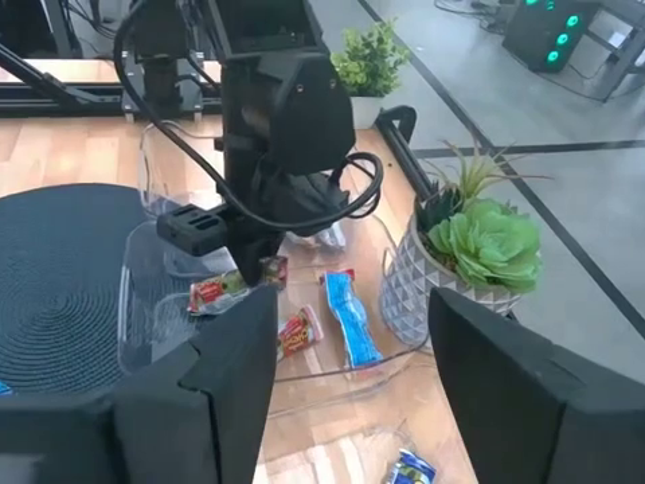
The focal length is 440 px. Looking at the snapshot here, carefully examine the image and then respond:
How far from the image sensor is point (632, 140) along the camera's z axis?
2.886 metres

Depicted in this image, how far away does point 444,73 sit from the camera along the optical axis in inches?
123.47

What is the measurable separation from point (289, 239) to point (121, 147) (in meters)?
0.303

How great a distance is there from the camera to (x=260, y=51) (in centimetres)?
28.7

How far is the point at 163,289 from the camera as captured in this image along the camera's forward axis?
48.0 cm

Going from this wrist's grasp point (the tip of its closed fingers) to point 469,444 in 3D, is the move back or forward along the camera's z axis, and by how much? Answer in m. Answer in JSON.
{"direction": "back", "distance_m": 0.021}

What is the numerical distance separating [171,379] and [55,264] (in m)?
0.503

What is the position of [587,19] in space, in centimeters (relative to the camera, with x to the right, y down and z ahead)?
(189.2, -158.7, 314.1)

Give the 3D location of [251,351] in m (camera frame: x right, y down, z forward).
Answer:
(-0.013, 0.020, 0.081)

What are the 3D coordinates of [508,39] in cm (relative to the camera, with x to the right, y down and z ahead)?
(151.9, -165.4, 358.7)

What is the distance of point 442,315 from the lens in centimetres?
9.9

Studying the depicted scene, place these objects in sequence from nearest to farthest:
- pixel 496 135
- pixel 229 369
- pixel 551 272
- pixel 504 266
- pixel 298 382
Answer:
1. pixel 229 369
2. pixel 504 266
3. pixel 298 382
4. pixel 551 272
5. pixel 496 135

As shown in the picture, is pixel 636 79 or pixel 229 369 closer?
pixel 229 369

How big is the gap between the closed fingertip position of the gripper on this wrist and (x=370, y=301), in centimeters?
41.6

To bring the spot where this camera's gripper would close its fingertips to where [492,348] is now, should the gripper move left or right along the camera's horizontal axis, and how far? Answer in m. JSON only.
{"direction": "right", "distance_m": 0.023}

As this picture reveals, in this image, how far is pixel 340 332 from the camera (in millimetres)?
482

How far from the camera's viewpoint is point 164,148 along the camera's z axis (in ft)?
2.143

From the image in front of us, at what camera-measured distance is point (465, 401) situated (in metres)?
0.088

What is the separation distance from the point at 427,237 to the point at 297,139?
0.190 meters

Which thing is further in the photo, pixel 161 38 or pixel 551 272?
pixel 551 272

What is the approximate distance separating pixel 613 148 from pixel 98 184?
10.222ft

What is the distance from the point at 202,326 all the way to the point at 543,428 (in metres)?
0.428

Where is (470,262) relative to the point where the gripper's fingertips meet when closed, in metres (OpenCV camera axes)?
(0.122, 0.000, 0.272)

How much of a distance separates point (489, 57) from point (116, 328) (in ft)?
12.333

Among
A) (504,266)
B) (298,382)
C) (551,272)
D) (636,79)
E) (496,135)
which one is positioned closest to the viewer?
(504,266)

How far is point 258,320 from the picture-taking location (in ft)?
0.278

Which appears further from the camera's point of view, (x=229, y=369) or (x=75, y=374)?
(x=75, y=374)
